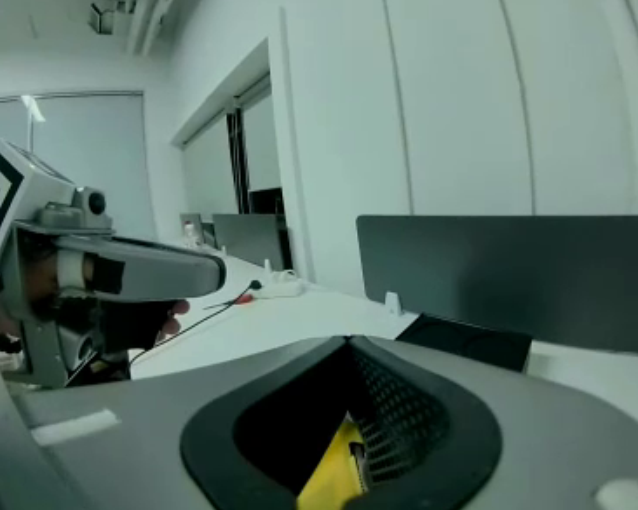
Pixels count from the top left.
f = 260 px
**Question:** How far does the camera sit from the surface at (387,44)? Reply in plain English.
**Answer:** Approximately 56 centimeters.

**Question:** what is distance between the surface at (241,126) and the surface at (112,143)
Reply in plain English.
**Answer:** About 173 centimeters apart.

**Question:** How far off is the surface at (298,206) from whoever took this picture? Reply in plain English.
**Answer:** Its depth is about 100 centimeters.

